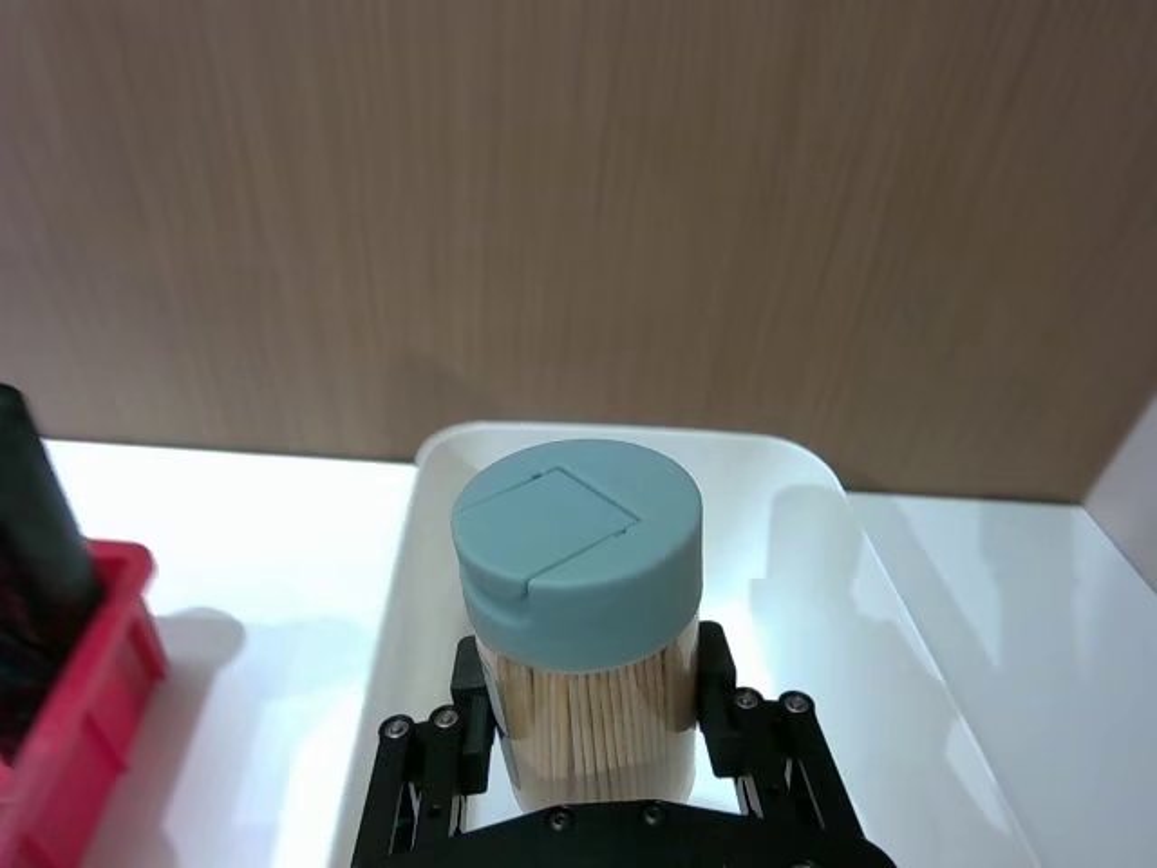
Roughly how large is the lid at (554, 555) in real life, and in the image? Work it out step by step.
True span ≈ 4.1 cm
Edges: (458, 555), (700, 555)
Span in pixels = 700 - 458 = 242 px
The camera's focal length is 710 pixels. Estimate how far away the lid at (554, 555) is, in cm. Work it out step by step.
Depth = focal length * true span / span in pixels = 710 * 4.1 / 242 = 12.0 cm
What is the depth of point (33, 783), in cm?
23.8
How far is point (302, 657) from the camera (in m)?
0.37
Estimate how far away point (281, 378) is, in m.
0.46
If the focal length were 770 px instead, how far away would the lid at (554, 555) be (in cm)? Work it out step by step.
Depth = focal length * true span / span in pixels = 770 * 4.1 / 242 = 13.0 cm
